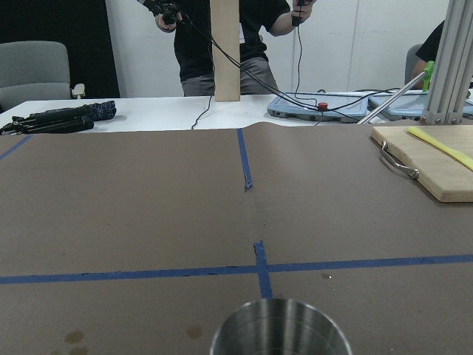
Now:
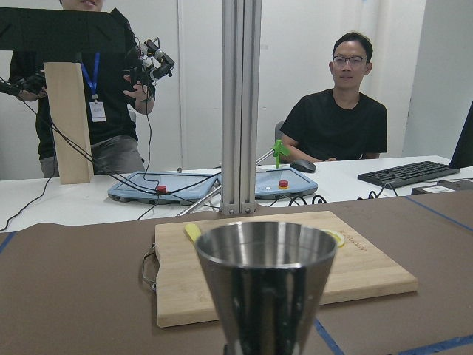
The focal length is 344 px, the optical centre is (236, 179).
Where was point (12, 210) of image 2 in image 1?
[190, 120]
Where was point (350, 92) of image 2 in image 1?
out of view
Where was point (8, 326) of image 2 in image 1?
[302, 191]
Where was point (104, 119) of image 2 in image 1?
[243, 41]
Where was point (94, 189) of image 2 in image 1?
[248, 107]
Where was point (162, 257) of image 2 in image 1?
[405, 151]
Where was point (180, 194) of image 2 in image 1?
[342, 112]
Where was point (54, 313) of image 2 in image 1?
[333, 185]
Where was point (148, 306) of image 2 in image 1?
[415, 187]
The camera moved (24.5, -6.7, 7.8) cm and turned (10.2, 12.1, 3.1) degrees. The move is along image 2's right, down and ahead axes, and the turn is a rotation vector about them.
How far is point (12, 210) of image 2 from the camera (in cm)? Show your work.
Same point in image 1: (190, 120)
Lens distortion: small
Corrected for the turn = (190, 120) rotated by (-10.2, -12.1, -3.1) degrees = (112, 185)
Disparity in x = 112 - 12 = 100 px
Pixels from centre = 112 - 236 = -124 px
Depth = (focal length * move right - pixels from centre * move ahead) / disparity = (344 * 24.5 - (-124) * 7.8) / 100 = (8428 - (-967.2)) / 100 = 9395.2 / 100 = 94.0 cm
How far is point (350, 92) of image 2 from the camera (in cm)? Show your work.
Same point in image 1: out of view, so can't triangulate
Depth by eye: about 167.0 cm
